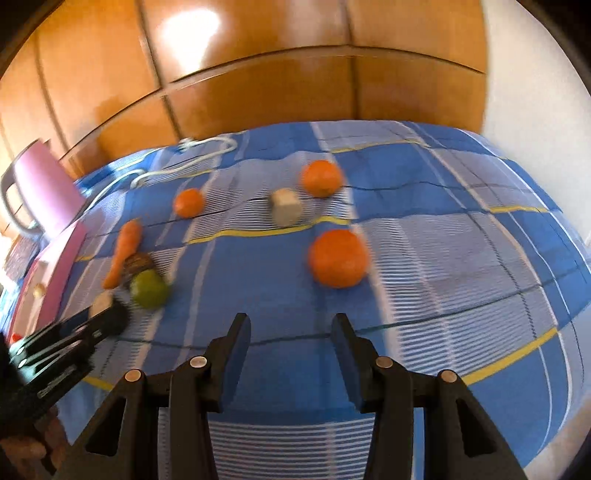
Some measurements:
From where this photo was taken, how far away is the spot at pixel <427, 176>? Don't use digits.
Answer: twenty-three centimetres
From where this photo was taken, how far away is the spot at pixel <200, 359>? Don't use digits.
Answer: seven centimetres
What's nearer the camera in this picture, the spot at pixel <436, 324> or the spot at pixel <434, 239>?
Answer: the spot at pixel <436, 324>
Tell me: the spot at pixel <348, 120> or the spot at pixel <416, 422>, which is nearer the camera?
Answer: the spot at pixel <416, 422>
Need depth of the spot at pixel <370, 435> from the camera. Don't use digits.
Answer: nine centimetres
